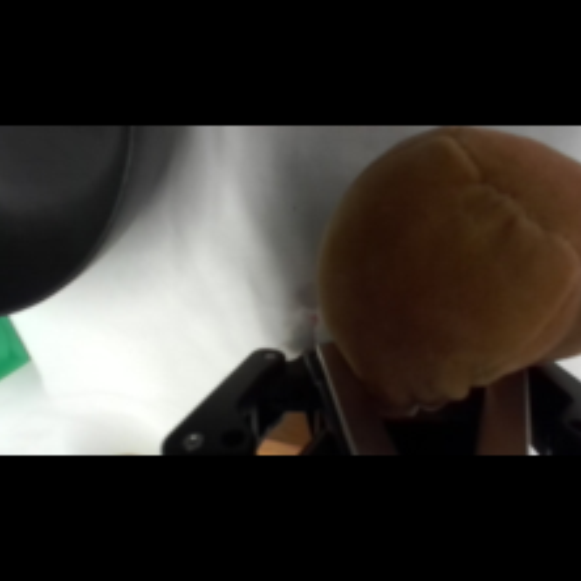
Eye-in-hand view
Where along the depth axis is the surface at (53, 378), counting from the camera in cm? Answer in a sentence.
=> The range from the camera to the surface at (53, 378) is 20.5cm.
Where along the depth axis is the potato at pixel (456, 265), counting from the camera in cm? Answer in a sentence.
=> The range from the camera to the potato at pixel (456, 265) is 8.7cm.
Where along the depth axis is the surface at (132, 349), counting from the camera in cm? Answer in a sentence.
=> The range from the camera to the surface at (132, 349) is 19.1cm.
